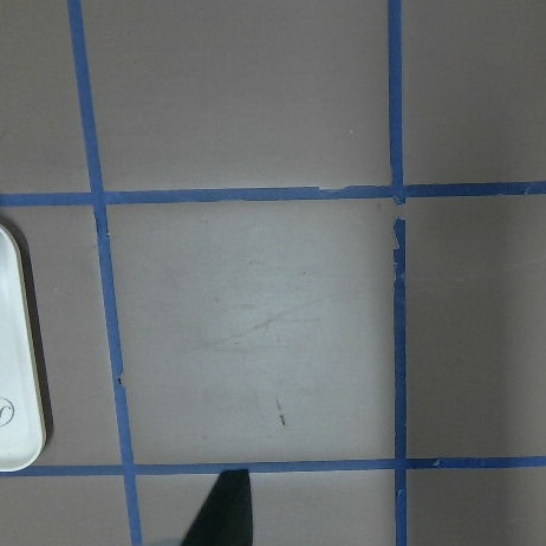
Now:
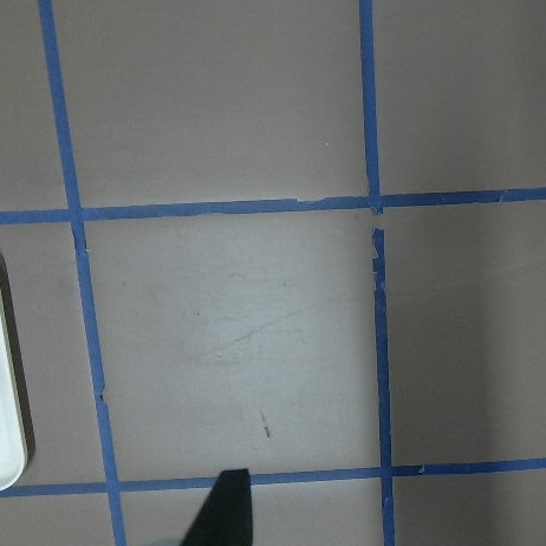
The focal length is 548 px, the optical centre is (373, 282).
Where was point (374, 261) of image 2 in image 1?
[394, 252]
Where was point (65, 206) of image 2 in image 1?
[88, 189]
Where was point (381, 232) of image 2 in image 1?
[402, 222]
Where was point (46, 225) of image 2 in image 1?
[68, 207]
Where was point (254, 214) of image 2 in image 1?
[275, 201]
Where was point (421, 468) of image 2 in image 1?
[436, 461]
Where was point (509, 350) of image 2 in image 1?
[530, 345]
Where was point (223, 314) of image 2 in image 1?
[242, 302]
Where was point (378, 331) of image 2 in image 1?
[397, 323]
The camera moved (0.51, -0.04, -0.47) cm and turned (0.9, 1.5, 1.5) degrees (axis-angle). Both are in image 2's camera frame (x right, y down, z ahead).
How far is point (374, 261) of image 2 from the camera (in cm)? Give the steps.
Match in image 1: (394, 252)
Lens distortion: small
Without the rotation = (394, 252) rotated by (-0.9, -1.5, -1.5) degrees = (379, 260)
Shift in x = 379 − 374 = 5 px, too small to triangulate
Depth by eye ≈ 45.3 cm
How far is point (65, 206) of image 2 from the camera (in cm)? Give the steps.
Match in image 1: (88, 189)
Lens distortion: small
Without the rotation = (88, 189) rotated by (-0.9, -1.5, -1.5) degrees = (68, 204)
Shift in x = 68 − 65 = 3 px, too small to triangulate
Depth by eye ≈ 43.6 cm
